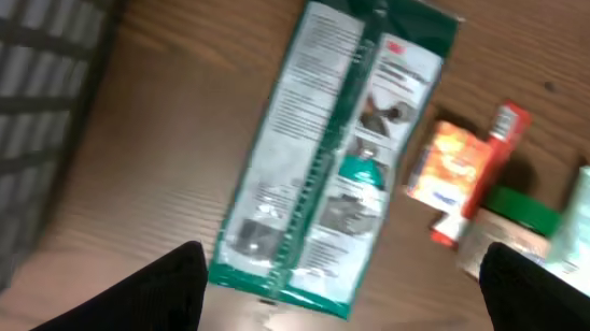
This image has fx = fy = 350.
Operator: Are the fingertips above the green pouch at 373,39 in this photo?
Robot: No.
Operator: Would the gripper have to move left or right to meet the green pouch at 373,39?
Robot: Right.
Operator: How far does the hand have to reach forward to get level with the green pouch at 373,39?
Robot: 9.5 inches.
